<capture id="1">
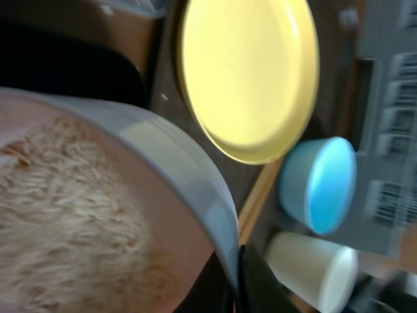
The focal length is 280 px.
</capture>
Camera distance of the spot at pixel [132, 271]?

12.5 centimeters

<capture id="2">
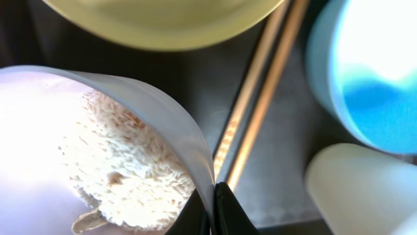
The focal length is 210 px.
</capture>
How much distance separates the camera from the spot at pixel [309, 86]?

15.3 centimeters

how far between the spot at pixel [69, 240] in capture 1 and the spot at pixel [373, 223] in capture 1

42.2 centimeters

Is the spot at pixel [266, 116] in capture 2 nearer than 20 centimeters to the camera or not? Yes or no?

yes

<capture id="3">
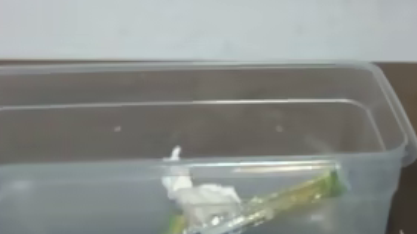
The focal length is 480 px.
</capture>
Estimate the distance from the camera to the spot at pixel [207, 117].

41.2 centimeters

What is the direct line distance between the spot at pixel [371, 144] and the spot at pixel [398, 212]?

6.9 centimeters

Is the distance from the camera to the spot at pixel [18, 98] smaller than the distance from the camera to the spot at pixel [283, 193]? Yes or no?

no

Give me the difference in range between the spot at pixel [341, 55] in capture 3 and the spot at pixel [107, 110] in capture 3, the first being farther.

18.5 centimeters

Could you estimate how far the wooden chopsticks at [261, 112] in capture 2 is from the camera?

15.3 centimeters

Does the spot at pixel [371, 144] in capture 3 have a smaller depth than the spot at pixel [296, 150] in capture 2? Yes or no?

no

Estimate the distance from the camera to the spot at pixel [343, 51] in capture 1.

39.2 centimeters

